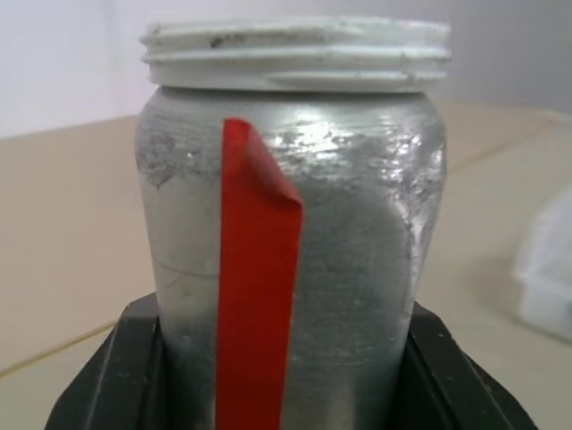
Q1. please estimate depth for the lid at (296, 53)
Answer in inches. No need to be exact. Leave out the unit.
A1. 2

